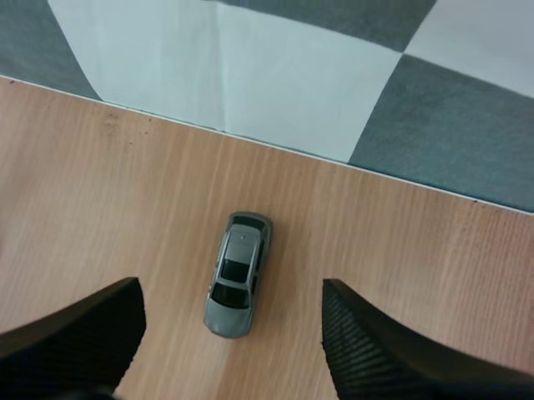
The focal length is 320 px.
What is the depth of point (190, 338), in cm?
18.1
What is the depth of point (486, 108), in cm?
12.4
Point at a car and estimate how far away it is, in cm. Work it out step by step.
Position in the image: (232, 293)
Edge pixels: (223, 337), (251, 213)
Span in pixels = sqrt((251 - 223)^2 + (337 - 213)^2) = 127 px
True span ≈ 6.6 cm
Depth = focal length * true span / span in pixels = 320 * 6.6 / 127 = 16.6 cm
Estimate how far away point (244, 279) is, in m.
0.162
